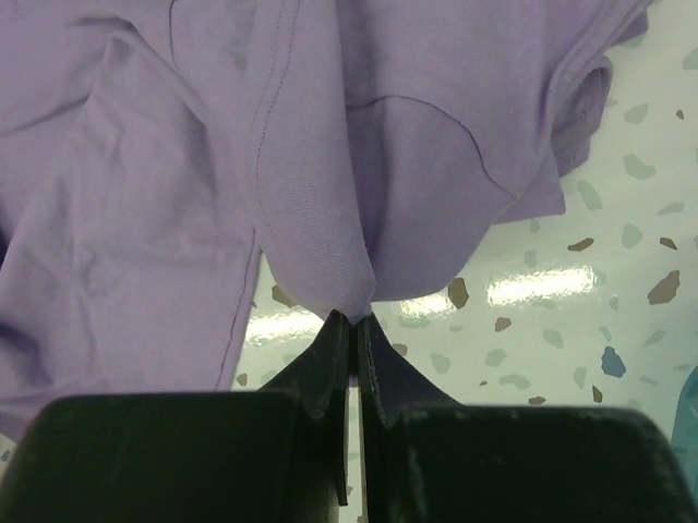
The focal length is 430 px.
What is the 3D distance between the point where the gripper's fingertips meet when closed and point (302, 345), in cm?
15.7

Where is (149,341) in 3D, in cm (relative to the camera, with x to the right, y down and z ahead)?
(-15.6, 5.5, 32.0)

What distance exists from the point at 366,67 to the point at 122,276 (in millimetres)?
229

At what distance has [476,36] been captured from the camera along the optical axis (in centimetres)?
19.1

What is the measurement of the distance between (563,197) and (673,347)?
117mm

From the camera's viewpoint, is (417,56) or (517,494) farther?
(417,56)

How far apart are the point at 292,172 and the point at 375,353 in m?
0.076

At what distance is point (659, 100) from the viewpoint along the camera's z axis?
0.719 ft

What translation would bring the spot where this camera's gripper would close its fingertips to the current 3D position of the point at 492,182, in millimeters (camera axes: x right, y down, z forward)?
(64, -58, 50)

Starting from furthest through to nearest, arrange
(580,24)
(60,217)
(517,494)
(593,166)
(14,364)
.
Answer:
1. (14,364)
2. (60,217)
3. (593,166)
4. (580,24)
5. (517,494)

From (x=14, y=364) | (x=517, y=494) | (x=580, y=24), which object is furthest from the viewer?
(x=14, y=364)

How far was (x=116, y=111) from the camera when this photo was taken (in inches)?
10.61

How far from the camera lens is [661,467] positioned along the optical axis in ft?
0.099

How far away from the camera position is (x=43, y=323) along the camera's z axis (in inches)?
13.01

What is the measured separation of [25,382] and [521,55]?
419 mm

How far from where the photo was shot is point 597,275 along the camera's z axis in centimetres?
24.8

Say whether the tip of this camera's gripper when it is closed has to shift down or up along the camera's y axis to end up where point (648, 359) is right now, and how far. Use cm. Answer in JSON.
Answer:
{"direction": "down", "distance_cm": 3.7}

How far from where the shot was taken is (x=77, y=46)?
26.4 cm

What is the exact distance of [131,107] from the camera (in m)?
0.265

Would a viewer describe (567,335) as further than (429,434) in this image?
Yes

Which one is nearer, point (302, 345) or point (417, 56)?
point (417, 56)

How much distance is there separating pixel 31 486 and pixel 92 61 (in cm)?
31.3

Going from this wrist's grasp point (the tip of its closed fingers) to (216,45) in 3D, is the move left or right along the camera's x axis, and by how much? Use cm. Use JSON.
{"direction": "left", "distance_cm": 6.8}

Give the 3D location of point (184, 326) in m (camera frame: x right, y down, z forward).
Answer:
(-0.126, 0.042, 0.311)

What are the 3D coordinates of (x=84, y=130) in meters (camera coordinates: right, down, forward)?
(-0.180, -0.091, 0.279)

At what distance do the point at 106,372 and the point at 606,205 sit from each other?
14.57 inches

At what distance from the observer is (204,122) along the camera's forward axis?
25.5cm
